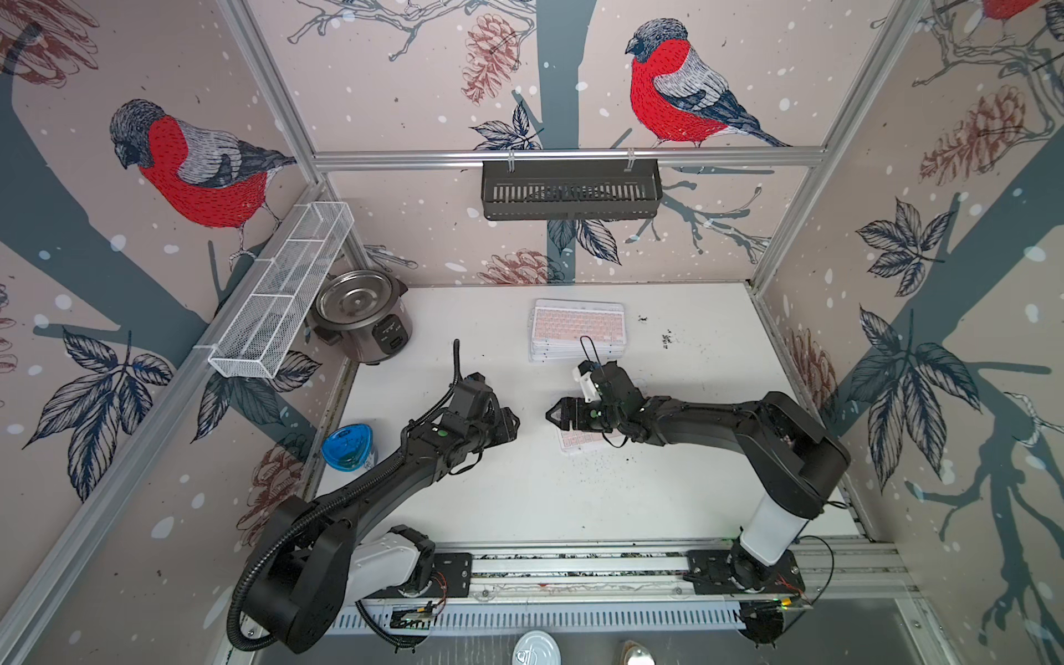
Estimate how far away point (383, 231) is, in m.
1.125
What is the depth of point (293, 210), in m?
0.893
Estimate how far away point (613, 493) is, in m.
0.850
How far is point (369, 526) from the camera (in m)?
0.482
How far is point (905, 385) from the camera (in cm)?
72.7
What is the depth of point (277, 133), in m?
0.868
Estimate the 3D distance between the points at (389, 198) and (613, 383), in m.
0.757
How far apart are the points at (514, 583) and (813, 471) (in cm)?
54.6
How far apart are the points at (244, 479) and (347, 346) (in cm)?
34.6
